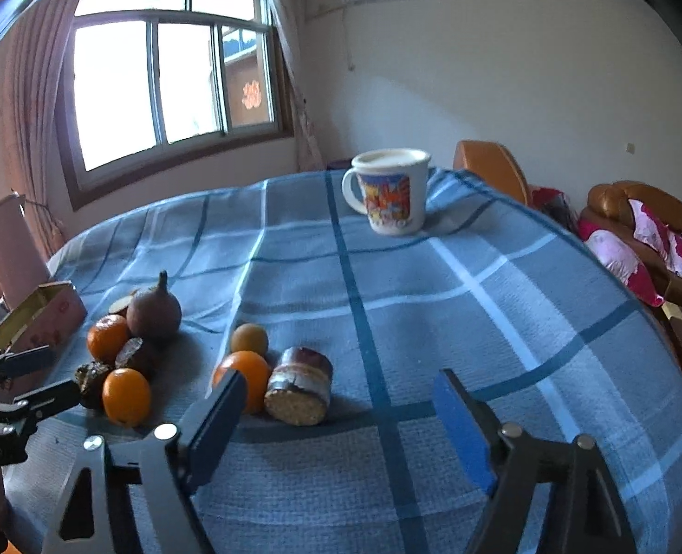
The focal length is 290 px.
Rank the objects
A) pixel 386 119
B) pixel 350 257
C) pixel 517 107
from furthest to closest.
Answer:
1. pixel 386 119
2. pixel 517 107
3. pixel 350 257

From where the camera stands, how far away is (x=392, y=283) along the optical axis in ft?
0.845

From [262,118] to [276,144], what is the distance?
0.291m

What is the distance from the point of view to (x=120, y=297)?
27.3cm

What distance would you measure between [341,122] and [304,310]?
2591 millimetres

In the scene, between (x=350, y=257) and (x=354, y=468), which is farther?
(x=350, y=257)

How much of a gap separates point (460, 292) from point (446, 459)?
149mm

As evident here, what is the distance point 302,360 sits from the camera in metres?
0.145

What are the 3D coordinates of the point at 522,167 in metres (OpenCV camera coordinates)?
(1.493, -0.932, 1.877)

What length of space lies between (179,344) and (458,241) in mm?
288

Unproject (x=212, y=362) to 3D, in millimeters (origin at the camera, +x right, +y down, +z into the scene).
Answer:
(-93, 60, 184)

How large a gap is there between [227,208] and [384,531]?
456mm

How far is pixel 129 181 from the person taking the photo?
42.46 inches

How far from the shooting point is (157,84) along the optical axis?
1.077 meters

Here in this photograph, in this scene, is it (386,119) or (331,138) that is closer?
(386,119)

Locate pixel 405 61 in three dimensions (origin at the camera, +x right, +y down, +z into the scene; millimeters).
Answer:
(541, -1821, 1839)

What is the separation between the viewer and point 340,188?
43.1cm

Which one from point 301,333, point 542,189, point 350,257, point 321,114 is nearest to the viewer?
point 301,333

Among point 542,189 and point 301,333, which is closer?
point 301,333

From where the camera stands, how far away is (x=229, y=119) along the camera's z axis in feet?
5.440

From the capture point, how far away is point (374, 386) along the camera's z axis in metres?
0.160

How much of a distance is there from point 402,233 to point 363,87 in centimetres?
240.0

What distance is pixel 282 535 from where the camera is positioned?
0.085 metres
